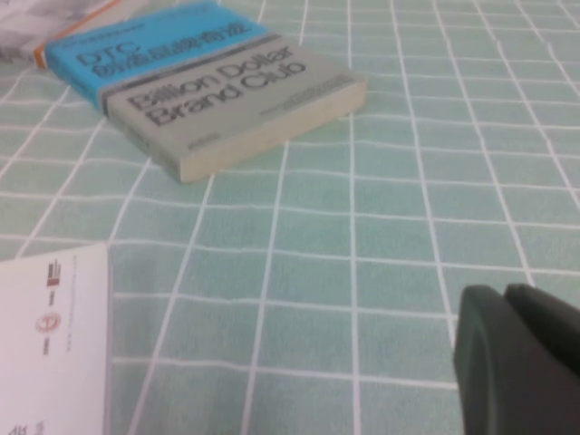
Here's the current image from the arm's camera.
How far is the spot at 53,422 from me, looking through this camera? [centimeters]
It's 22.0 centimeters away.
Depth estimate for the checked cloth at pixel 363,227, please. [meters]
Estimated at 0.322 meters.
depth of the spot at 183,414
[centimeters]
Roughly 23.3 centimeters from the viewpoint.
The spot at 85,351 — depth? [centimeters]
24.8 centimeters.
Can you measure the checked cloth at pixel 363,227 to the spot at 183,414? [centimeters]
It's about 14.9 centimeters.
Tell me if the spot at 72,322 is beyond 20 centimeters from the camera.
yes
